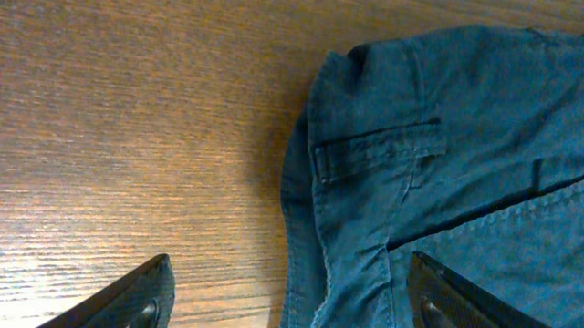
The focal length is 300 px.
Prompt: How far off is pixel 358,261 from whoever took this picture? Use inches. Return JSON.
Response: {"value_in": 6.1}

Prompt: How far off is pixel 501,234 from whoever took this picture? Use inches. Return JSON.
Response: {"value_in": 7.1}

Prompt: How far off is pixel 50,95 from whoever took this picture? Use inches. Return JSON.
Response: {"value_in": 4.6}

